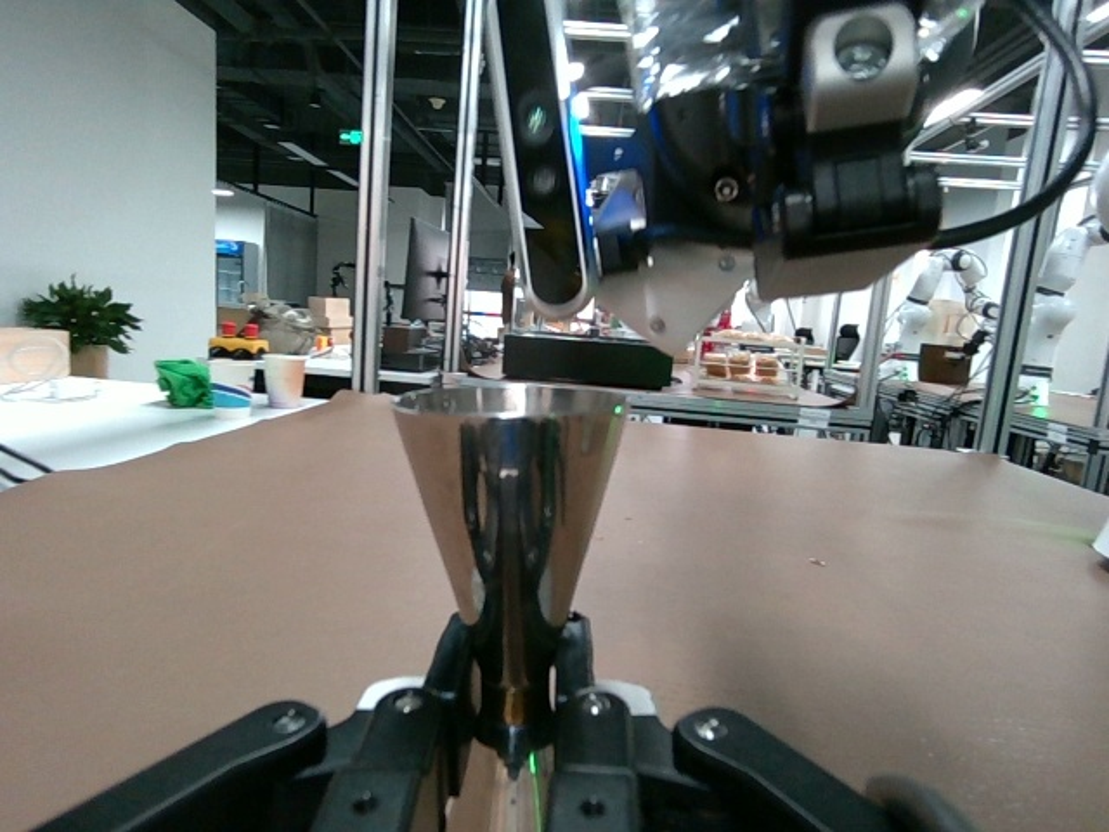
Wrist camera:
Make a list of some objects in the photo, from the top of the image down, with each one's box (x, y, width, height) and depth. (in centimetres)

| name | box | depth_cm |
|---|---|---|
| cardboard box | [0, 328, 71, 57] | 117.4 |
| black box | [503, 333, 171, 57] | 190.7 |
| white paper cup | [263, 354, 44, 55] | 116.7 |
| green cloth | [154, 359, 59, 50] | 107.8 |
| white paper cup | [208, 359, 47, 60] | 108.9 |

